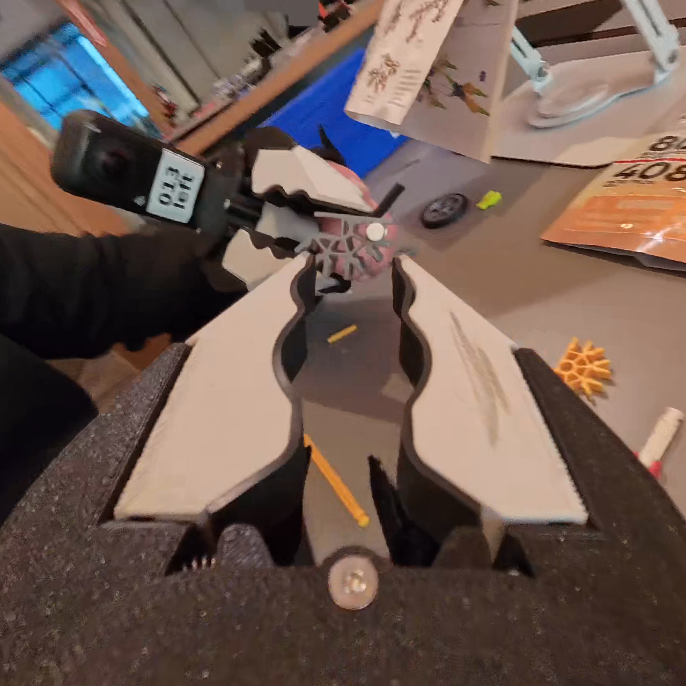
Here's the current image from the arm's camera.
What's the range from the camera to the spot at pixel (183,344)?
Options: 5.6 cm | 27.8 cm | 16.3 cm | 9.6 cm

9.6 cm

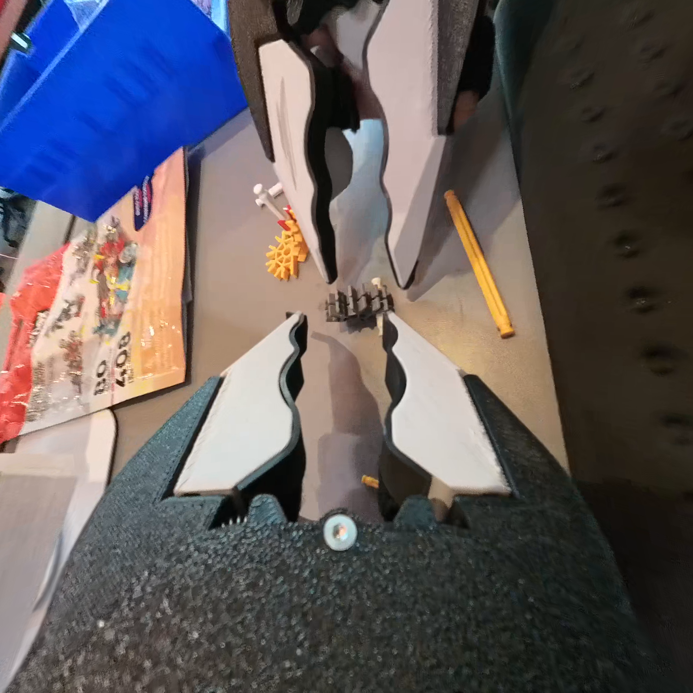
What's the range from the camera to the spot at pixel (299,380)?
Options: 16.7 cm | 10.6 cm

10.6 cm

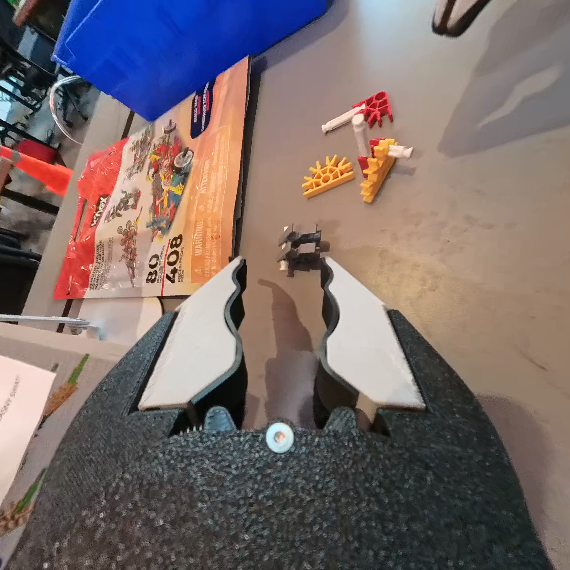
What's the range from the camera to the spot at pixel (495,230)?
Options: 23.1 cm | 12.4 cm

12.4 cm

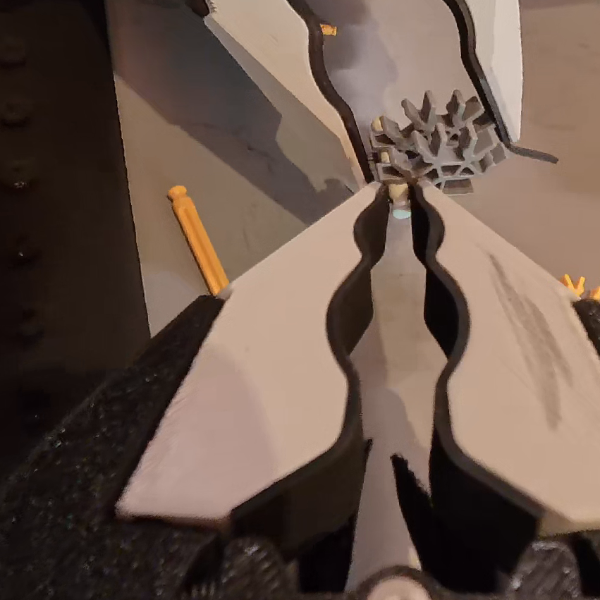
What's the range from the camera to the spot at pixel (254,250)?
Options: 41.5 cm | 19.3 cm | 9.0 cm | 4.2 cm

19.3 cm

